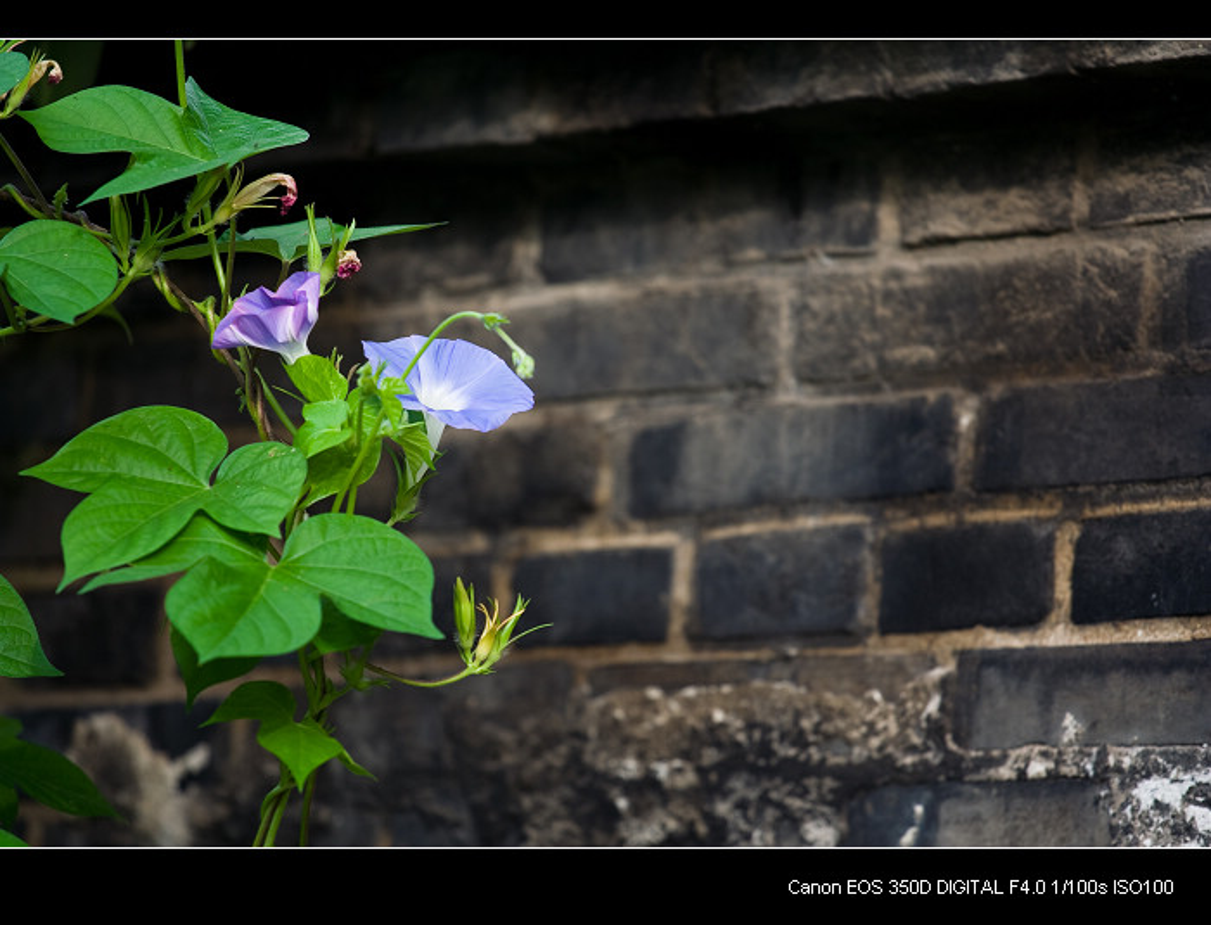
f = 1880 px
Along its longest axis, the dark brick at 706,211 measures 21.5 centimetres.
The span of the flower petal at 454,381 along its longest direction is 6.9 centimetres.
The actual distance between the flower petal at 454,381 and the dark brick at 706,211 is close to 50.5 centimetres.
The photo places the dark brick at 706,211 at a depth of 121.1 centimetres.
